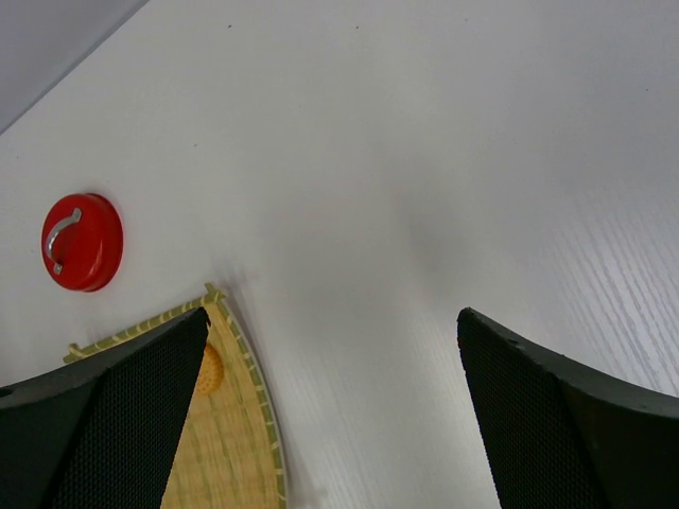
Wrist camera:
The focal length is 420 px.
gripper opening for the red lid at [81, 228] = 8.0 centimetres
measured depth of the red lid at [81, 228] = 43.3 centimetres
